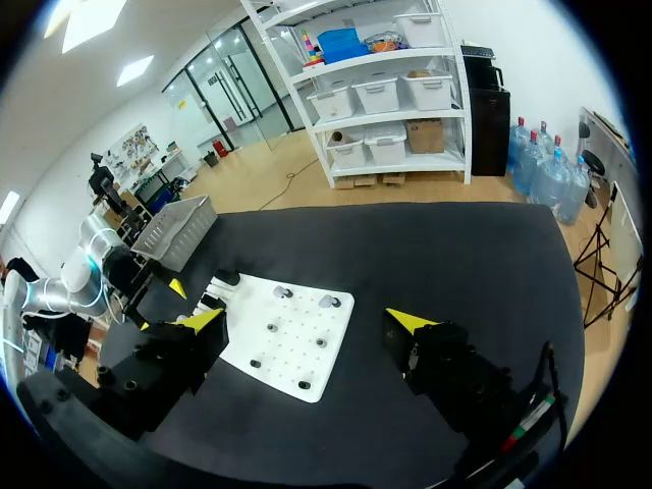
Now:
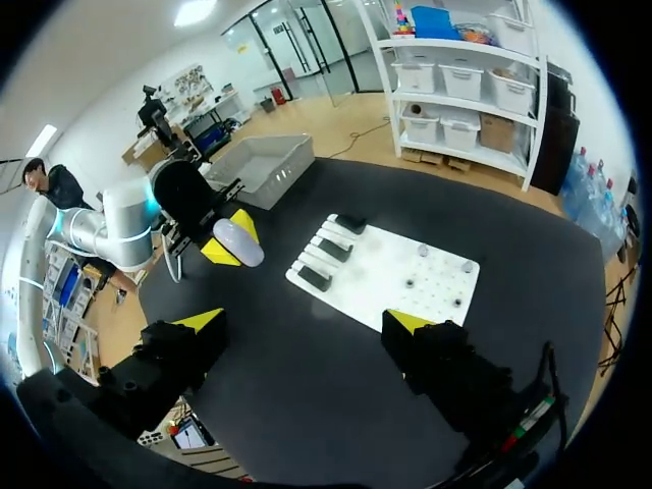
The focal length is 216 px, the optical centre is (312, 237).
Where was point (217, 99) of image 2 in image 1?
[163, 159]
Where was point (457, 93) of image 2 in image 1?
[375, 108]
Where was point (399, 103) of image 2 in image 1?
[323, 134]
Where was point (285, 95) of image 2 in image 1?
[226, 146]
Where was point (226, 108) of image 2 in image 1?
[173, 167]
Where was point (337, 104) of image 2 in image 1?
[274, 147]
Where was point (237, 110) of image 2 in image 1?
[184, 168]
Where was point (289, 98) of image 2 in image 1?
[230, 148]
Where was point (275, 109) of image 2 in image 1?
[218, 162]
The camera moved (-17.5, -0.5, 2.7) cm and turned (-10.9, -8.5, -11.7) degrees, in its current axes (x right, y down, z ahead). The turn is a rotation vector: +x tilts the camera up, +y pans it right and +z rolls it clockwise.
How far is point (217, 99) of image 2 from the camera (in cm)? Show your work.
Same point in image 1: (163, 159)
Lens distortion: too large to triangulate
Estimated depth ≈ 340.3 cm
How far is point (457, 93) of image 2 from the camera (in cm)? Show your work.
Same point in image 1: (375, 108)
Lens distortion: too large to triangulate
Estimated depth ≈ 90.6 cm
